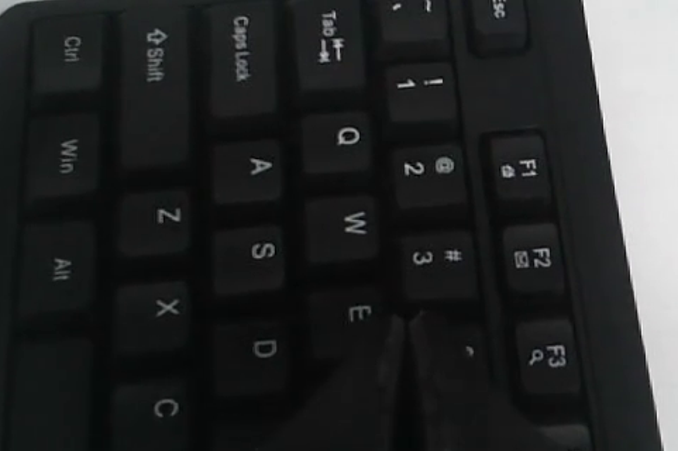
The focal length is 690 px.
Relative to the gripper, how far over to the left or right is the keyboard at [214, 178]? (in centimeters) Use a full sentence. The left/right displacement of the keyboard at [214, 178] relative to the tool tip is 3.9 cm to the left.
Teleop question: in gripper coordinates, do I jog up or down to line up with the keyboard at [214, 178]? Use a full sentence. In gripper coordinates, the vertical direction toward the keyboard at [214, 178] is up.
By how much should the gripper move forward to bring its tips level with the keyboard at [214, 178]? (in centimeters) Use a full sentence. To be level with the keyboard at [214, 178], the gripper must still advance 3.8 cm.
